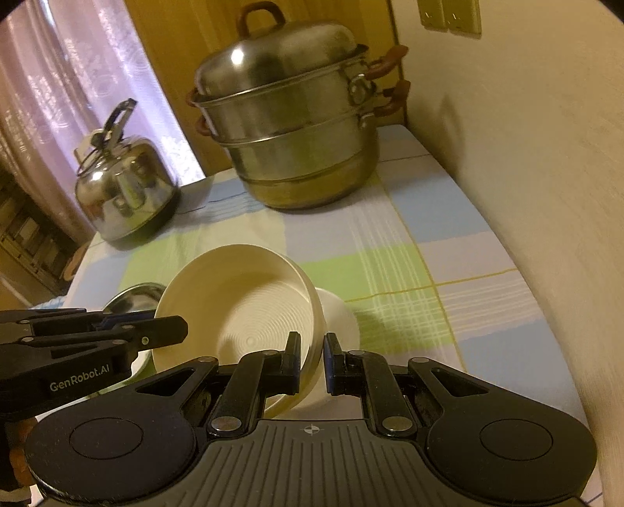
### hey which is further back, point (460,48) or point (130,62)
Format: JSON
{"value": "point (130,62)"}

### hey which is further back, point (329,174) or point (503,304)
Format: JSON
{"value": "point (329,174)"}

### Distance between point (329,174) and point (413,298) please
Measure in centimetres. Format: JSON
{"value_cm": 20.8}

### In the actual world, point (460,48) is how far from point (439,56)? Measure in centimetres. Format: JSON
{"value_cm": 7.4}

### Range to point (298,122)? Measure in centimetres. Format: JSON
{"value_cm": 34.0}

